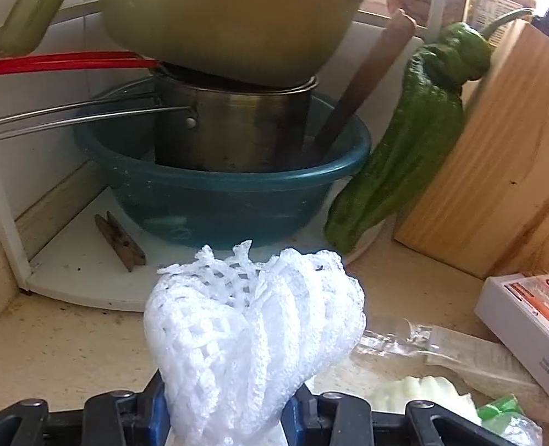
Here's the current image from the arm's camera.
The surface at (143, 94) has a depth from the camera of 25 cm.
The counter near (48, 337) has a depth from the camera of 22 cm.
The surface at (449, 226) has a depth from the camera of 32 cm.
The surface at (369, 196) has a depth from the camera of 28 cm.
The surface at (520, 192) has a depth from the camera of 28 cm.
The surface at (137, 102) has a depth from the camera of 26 cm.
